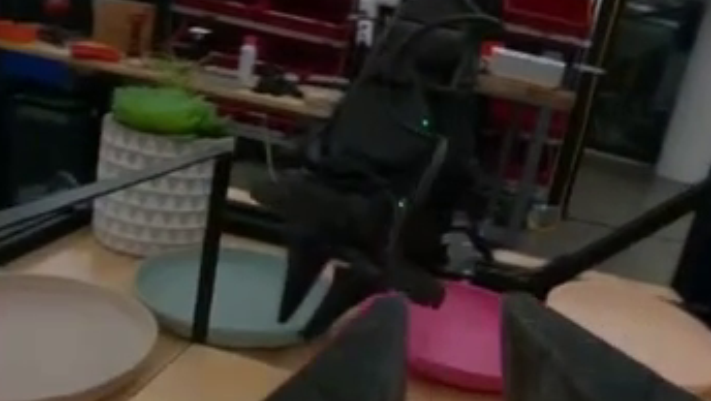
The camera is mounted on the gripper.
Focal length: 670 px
The distance from the camera to point [120, 46] is 145.6 inches.
In this image, the depth of point [253, 346] is roughly 21.5 inches.
The extra depth of point [645, 302] over point [362, 197] is 9.5 inches.
The extra depth of point [567, 218] over point [224, 346] is 122.8 inches.
From the lens, point [160, 292] is about 23.4 inches away.
Straight-line distance, point [224, 346] to point [120, 46]: 137.2 inches.
